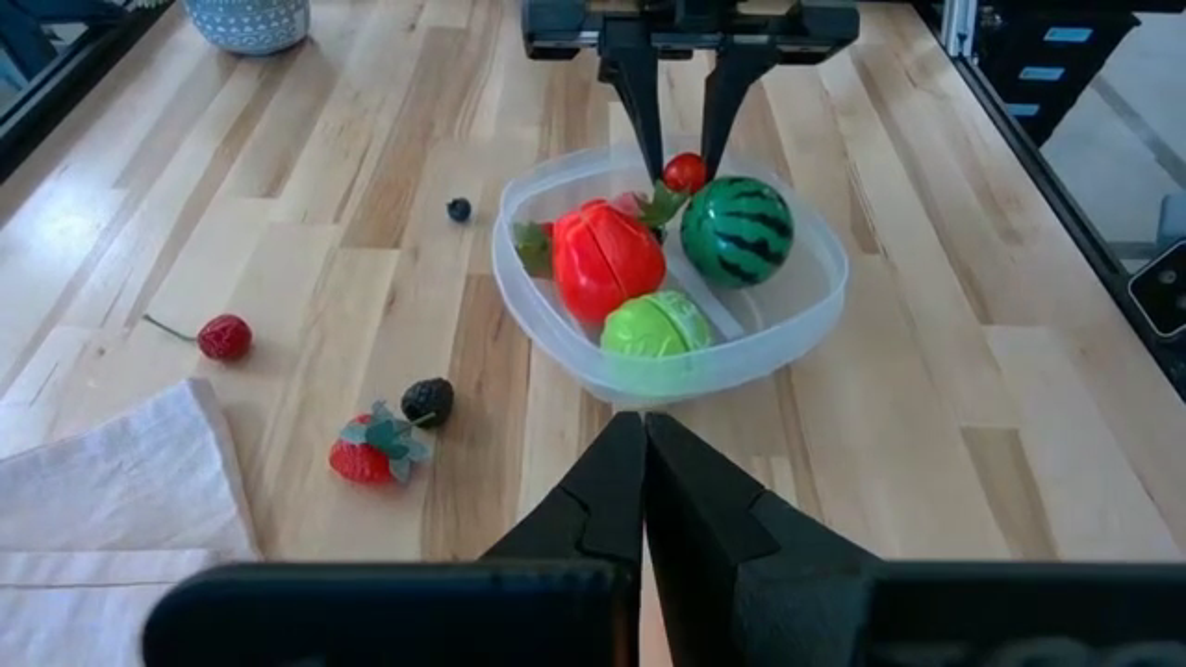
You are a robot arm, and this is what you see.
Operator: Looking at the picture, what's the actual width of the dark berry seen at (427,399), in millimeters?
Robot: 26 mm
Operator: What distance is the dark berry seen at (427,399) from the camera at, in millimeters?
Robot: 294 mm
